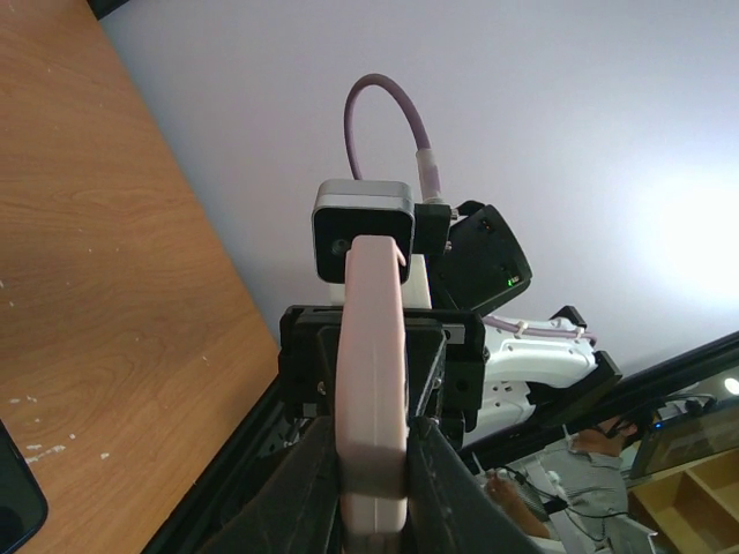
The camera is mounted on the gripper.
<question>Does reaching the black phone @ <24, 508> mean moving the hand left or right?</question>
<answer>Left</answer>
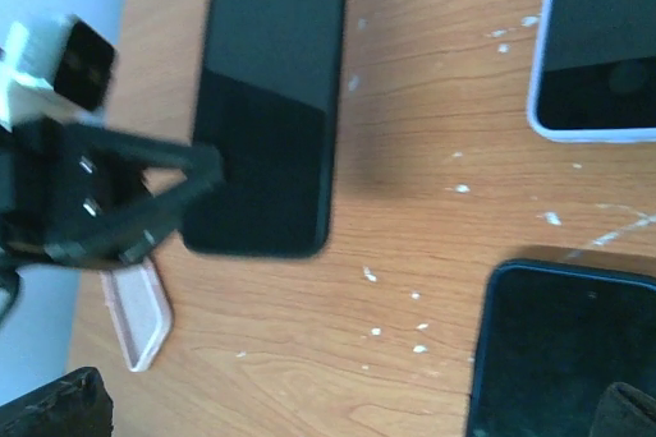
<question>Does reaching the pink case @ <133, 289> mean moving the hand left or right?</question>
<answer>Left</answer>
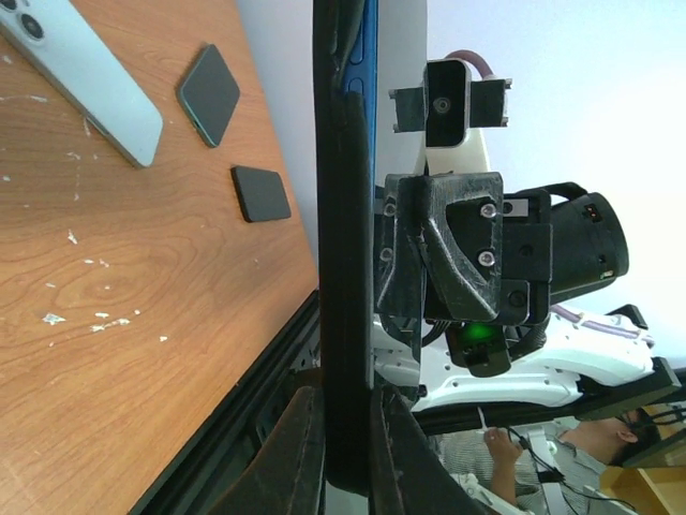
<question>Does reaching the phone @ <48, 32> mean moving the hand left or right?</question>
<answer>Left</answer>
